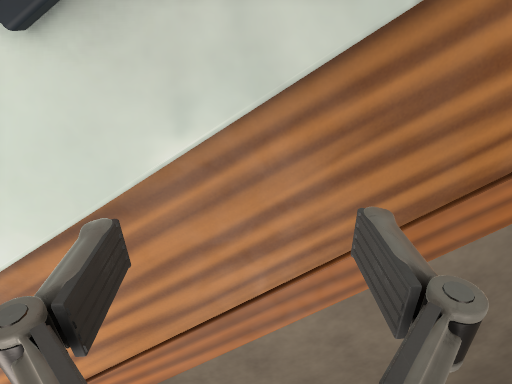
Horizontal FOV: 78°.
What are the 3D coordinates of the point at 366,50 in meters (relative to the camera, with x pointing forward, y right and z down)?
(0.205, 0.071, -0.091)

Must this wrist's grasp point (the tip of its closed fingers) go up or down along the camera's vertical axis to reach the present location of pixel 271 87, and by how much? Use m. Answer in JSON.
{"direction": "up", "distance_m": 0.080}

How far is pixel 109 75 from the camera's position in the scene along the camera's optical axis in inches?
7.03

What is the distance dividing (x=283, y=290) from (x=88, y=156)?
0.658 ft

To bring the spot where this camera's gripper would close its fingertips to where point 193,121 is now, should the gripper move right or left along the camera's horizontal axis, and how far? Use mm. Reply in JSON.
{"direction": "left", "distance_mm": 32}

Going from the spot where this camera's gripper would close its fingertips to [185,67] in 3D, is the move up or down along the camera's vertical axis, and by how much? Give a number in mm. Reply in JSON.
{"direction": "up", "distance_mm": 89}

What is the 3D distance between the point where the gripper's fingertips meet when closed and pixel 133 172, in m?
0.108

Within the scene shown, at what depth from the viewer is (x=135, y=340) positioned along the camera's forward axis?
1.082ft

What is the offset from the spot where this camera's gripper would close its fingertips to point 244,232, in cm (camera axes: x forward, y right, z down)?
(13.5, -0.3, 1.6)

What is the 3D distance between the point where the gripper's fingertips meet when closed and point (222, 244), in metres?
0.144

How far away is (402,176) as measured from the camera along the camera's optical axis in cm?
25.1

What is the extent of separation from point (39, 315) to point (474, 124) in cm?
27.6

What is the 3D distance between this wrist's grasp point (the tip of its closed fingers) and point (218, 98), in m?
0.092

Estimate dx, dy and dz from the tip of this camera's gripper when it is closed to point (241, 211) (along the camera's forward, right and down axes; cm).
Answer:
(12.4, -0.5, -0.3)

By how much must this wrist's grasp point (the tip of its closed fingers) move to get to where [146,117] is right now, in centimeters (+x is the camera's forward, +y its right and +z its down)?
(5.6, -6.0, -6.4)

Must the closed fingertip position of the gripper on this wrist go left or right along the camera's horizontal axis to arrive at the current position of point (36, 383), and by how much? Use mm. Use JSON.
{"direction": "left", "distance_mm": 46}

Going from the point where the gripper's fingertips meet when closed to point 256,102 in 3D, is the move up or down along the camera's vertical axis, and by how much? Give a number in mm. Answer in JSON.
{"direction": "up", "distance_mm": 72}

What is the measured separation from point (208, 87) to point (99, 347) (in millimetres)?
302

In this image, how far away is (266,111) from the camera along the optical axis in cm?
22.1

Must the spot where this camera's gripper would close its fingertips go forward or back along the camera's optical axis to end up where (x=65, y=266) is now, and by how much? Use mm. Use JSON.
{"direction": "back", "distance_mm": 33}
